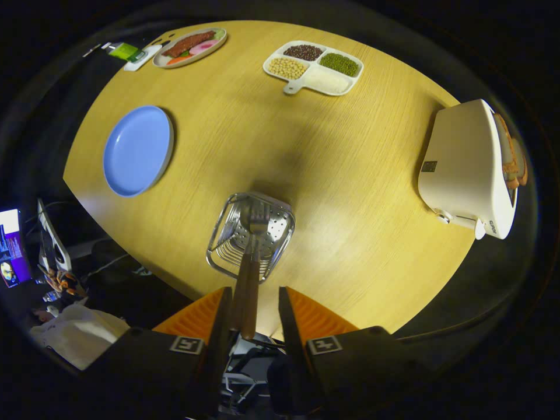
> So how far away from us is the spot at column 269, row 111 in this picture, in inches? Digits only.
10.3
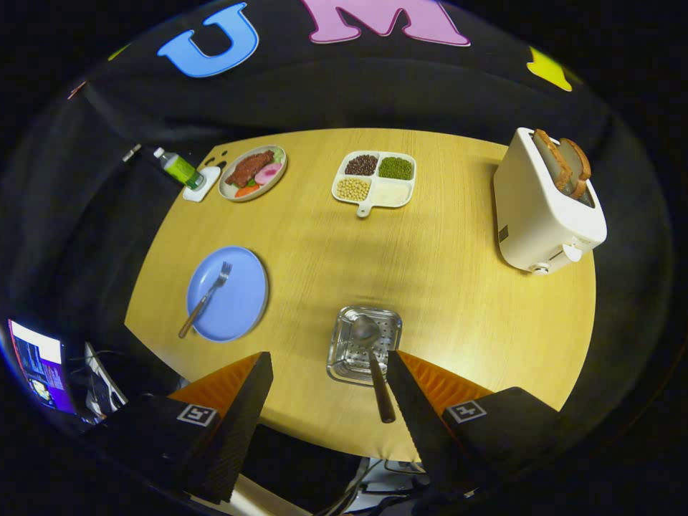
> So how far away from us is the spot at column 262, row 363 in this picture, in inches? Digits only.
5.0
